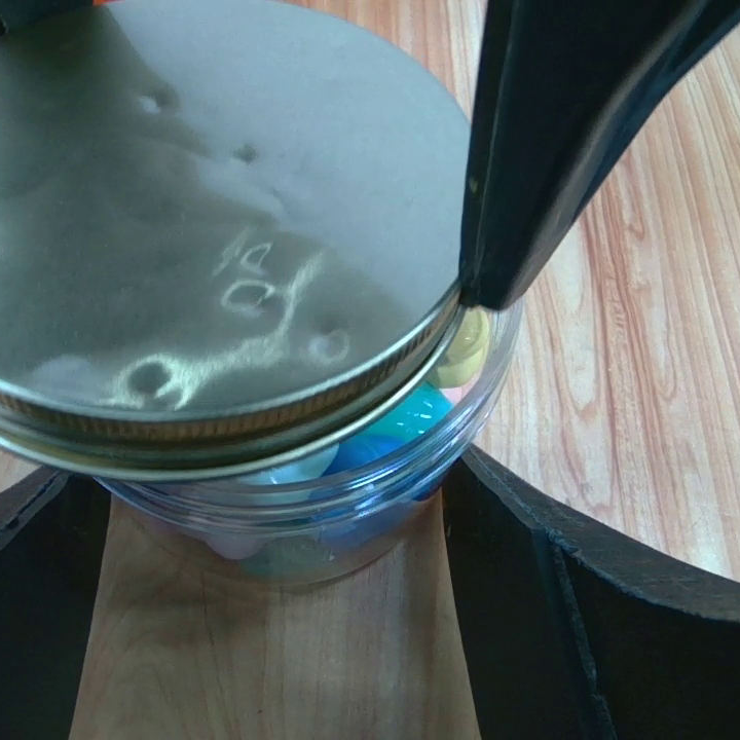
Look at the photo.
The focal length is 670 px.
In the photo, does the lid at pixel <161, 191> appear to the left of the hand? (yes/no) yes
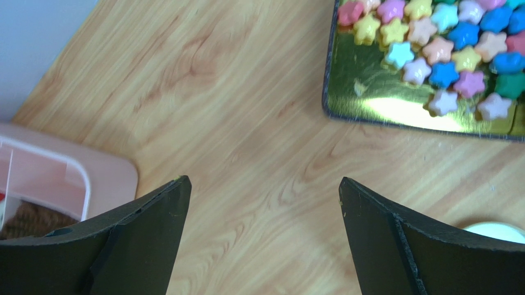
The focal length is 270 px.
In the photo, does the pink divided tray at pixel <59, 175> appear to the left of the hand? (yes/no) yes
